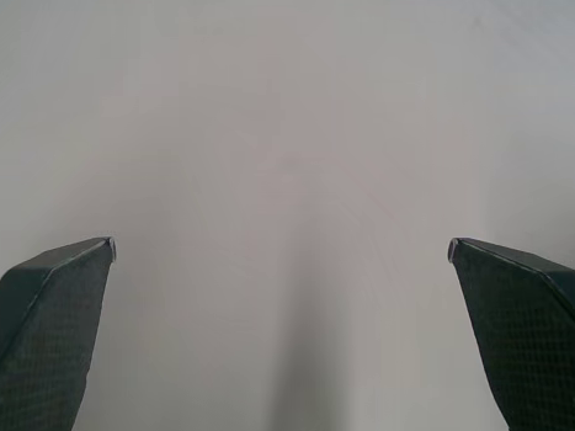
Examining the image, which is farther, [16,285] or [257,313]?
[257,313]

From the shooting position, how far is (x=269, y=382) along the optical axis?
0.486 feet

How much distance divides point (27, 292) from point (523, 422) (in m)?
0.077

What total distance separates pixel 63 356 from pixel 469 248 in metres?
0.077

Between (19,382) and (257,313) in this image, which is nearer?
(19,382)

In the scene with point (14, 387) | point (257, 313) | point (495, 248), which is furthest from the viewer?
point (257, 313)

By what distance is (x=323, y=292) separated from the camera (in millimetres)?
174

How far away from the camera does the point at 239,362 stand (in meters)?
0.149

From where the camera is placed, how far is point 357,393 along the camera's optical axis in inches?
6.05

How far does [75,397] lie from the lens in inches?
3.02

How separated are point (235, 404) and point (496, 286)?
0.085m

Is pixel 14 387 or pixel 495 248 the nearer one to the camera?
pixel 14 387

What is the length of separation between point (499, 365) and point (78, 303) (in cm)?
7.2

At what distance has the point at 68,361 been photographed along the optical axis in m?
0.074

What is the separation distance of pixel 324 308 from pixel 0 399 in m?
0.125

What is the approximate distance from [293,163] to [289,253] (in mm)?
49

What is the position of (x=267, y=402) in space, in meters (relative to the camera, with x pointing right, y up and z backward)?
(-0.006, -0.055, -0.144)

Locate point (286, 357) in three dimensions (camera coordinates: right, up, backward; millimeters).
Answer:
(-1, -45, -155)

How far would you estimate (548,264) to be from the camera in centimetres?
7.9

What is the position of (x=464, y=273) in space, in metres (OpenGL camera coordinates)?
(0.036, -0.012, -0.101)

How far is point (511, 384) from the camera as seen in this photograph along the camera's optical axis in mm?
82

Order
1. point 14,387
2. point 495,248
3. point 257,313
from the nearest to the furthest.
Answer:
point 14,387 < point 495,248 < point 257,313

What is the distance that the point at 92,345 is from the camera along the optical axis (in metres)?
0.086
